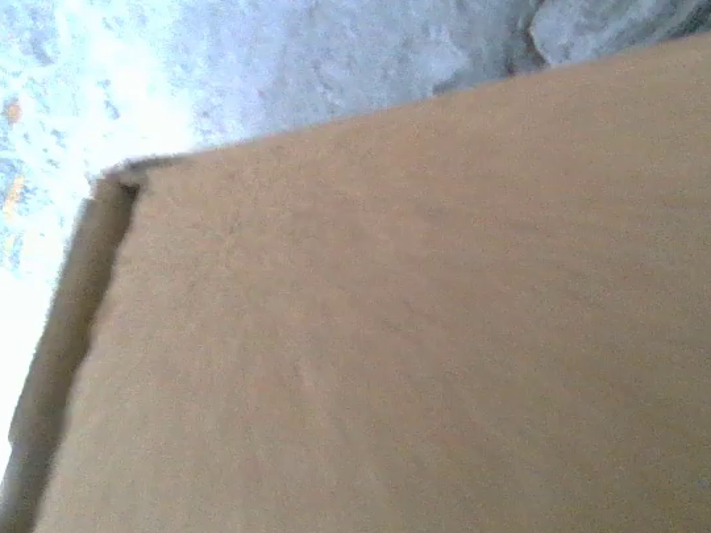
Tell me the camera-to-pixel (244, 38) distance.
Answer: Approximately 0.069 m
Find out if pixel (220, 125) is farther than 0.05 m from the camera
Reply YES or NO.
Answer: YES
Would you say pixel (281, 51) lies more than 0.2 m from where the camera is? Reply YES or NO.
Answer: NO
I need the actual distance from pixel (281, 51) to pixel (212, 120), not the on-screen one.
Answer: Approximately 0.015 m
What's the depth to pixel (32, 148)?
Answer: Approximately 0.081 m
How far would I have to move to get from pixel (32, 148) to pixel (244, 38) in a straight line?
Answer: Approximately 0.039 m
